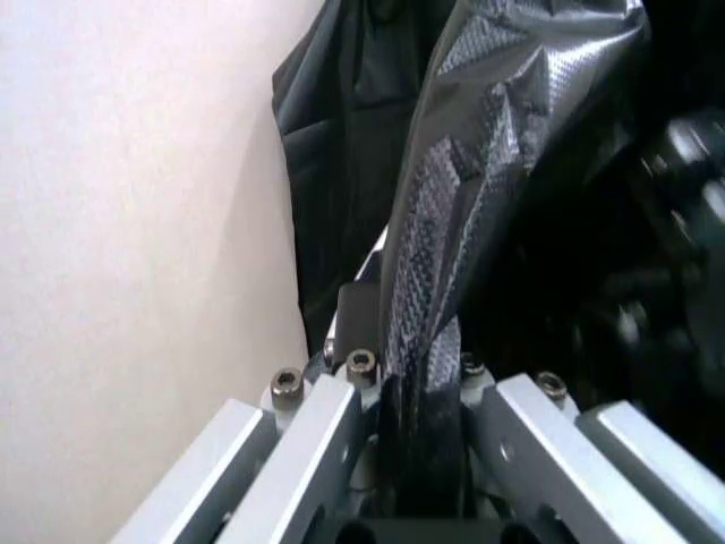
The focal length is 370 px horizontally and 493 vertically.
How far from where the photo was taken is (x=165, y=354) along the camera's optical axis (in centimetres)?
38.9

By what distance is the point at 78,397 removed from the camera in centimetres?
36.5

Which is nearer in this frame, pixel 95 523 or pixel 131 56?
pixel 131 56

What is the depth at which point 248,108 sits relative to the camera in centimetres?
35.9

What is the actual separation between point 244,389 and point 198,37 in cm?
28.4

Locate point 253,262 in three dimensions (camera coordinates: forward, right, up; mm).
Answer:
(405, -118, 10)

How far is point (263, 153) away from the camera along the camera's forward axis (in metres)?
0.38

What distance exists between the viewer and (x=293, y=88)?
30.7 centimetres

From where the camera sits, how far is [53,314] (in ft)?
1.12

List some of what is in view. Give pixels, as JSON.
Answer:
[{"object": "garbage bag", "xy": [453, 228]}]

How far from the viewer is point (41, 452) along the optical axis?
0.36 metres

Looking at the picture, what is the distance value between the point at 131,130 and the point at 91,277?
4.40 inches

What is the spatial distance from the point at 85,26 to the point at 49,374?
0.799 ft

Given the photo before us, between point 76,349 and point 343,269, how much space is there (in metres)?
0.27

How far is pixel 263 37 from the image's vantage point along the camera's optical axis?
13.69 inches

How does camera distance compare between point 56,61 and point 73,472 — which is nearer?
point 56,61

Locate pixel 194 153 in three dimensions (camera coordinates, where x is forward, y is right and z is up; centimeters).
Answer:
(35.1, -16.0, 8.7)
